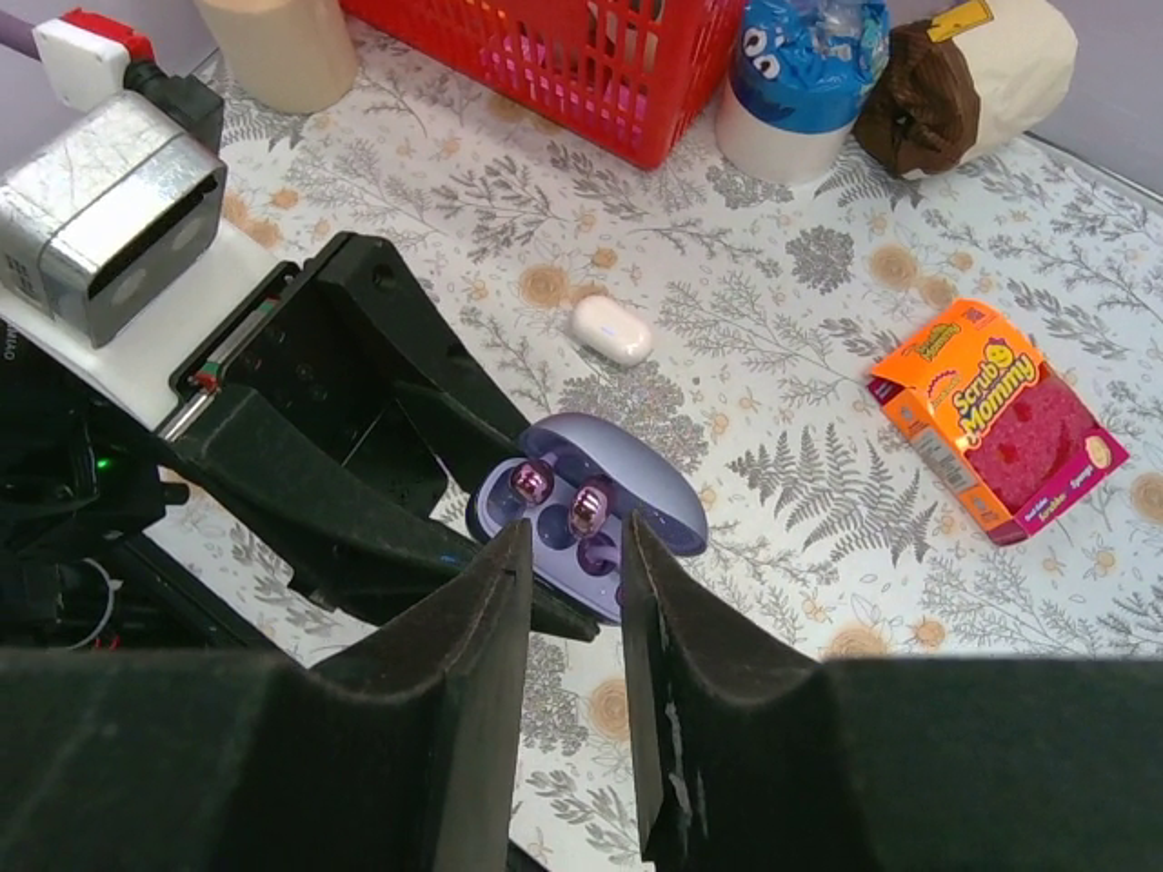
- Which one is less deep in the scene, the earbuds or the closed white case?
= earbuds
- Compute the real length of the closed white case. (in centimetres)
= 6.9
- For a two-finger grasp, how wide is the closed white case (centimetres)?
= 4.0
